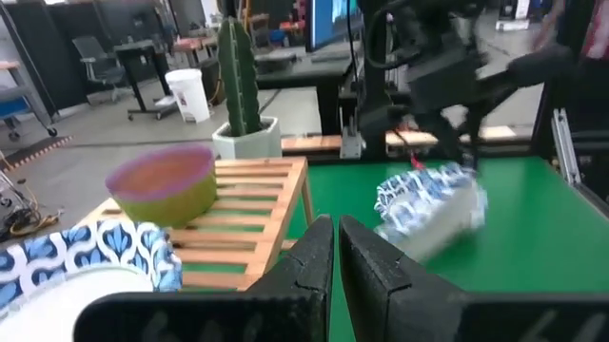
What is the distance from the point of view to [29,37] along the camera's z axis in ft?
13.79

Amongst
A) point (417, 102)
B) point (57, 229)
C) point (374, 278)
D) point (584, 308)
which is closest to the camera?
point (584, 308)

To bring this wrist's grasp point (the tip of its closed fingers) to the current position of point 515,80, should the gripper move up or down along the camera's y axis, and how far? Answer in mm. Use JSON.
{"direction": "up", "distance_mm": 104}

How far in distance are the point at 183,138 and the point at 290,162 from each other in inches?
132.42

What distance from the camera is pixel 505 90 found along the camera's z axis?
0.929 ft

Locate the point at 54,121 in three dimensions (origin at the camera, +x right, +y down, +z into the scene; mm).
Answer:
(-3832, -808, 4623)

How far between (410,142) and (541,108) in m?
0.28

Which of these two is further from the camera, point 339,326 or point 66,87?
point 66,87

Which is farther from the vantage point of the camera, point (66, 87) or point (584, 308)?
point (66, 87)

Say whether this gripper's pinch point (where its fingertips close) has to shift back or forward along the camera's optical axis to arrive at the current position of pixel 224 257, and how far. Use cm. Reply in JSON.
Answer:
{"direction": "forward", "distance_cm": 17.4}

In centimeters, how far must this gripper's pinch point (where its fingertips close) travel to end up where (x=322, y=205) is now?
51.3

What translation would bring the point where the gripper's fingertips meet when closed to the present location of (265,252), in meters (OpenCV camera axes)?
(-0.048, 0.052, 0.172)

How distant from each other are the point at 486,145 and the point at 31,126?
18.875ft

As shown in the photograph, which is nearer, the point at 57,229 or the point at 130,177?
the point at 130,177

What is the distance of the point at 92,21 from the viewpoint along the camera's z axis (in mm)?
4686

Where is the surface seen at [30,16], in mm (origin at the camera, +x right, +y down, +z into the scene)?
(-3784, -2162, 4188)

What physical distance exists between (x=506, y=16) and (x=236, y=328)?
21.635 ft

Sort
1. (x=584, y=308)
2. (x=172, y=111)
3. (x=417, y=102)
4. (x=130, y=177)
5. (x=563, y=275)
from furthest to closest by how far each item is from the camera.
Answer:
(x=172, y=111), (x=563, y=275), (x=130, y=177), (x=417, y=102), (x=584, y=308)

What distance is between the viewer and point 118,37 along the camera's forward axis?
4.28m

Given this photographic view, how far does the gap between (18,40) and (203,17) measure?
8.121 ft

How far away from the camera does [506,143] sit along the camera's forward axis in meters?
0.72

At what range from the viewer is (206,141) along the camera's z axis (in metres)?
3.34

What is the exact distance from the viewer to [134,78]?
4.34 metres

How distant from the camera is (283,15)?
509.2 centimetres

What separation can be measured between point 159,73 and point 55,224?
9.686 ft

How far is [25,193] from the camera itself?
2.70 meters

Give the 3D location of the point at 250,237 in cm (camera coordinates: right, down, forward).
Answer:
(-5.5, 6.2, 30.2)
